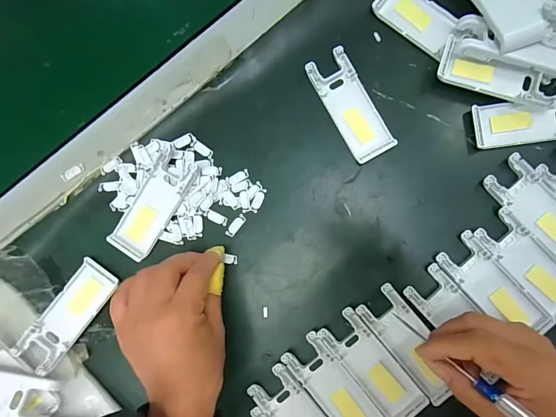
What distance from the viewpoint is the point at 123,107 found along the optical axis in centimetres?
35.6

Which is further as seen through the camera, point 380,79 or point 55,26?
point 55,26

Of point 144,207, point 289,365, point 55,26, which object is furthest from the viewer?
point 55,26

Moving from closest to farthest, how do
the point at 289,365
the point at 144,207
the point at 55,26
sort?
the point at 289,365 < the point at 144,207 < the point at 55,26

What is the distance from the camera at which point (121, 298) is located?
29.2 cm

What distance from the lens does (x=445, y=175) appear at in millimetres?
320

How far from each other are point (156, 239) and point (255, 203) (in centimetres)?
9.9

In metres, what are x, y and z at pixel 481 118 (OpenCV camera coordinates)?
(0.183, -0.081, 0.307)

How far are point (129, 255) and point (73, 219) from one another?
0.234 ft

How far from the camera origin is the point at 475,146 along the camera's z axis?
1.012ft

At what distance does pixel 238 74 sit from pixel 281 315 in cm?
23.2

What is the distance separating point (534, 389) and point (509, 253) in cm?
12.2

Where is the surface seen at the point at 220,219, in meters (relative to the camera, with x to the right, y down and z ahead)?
(-0.054, 0.011, 0.343)

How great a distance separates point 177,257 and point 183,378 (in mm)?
93

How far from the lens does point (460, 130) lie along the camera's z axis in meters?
0.315

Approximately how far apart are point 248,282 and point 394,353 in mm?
147

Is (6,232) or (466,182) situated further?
(6,232)

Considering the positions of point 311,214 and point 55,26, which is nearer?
point 311,214

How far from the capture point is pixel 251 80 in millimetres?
344

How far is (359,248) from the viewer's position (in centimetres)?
32.5

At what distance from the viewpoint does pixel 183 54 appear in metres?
0.355

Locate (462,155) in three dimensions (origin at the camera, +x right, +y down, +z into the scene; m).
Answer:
(0.170, -0.049, 0.315)

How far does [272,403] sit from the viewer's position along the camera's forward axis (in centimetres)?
32.0
